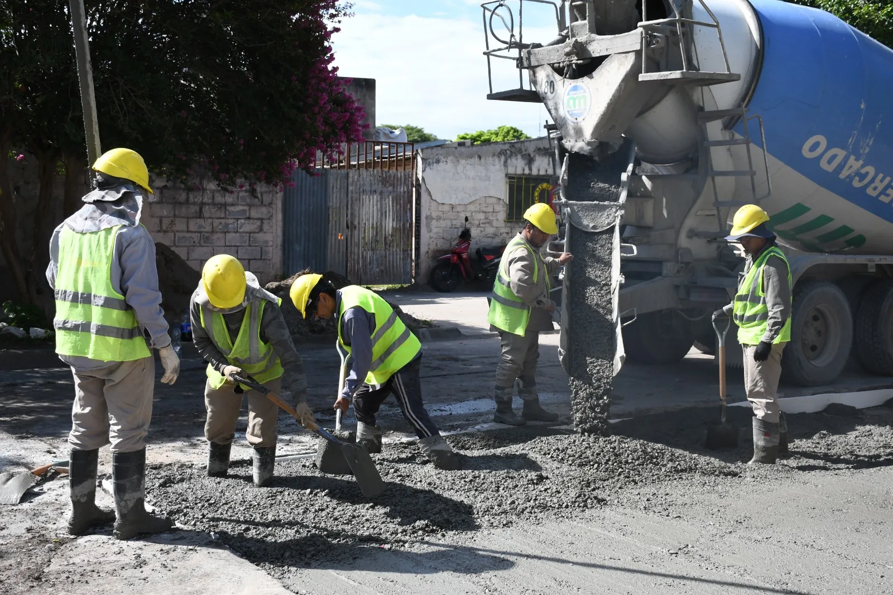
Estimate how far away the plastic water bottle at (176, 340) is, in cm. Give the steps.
Endpoints: (177, 325), (179, 359)
True span: about 39.2 cm
Apparent span = sqrt((179 - 177)^2 + (359 - 325)^2) = 34 px
Focal length: about 890 px
Depth = focal length * true span / apparent span = 890 * 39.2 / 34 = 1026.1 cm
